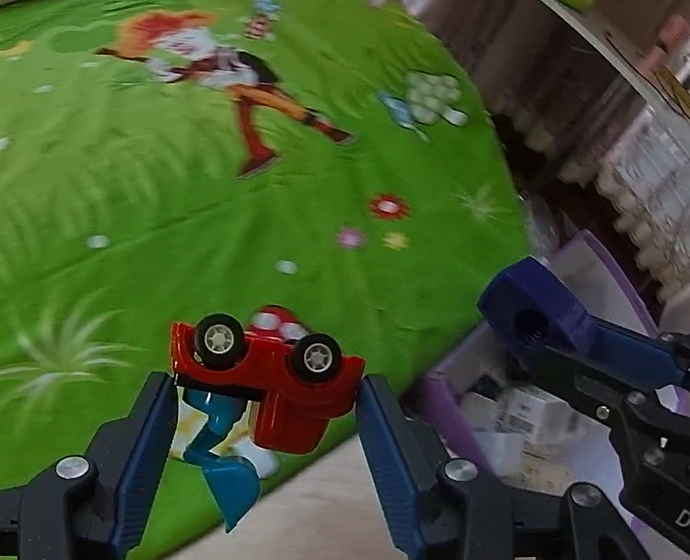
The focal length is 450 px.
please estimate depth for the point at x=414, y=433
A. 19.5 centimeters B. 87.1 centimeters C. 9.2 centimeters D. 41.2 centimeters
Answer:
C
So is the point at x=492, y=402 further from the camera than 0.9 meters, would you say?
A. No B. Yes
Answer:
A
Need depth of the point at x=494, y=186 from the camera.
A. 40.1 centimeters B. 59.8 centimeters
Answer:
A
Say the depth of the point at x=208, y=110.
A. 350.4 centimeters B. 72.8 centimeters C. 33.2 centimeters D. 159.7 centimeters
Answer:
C
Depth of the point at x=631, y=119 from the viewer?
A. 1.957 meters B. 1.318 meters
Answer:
B
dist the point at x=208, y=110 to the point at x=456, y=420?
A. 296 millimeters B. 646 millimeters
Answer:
A
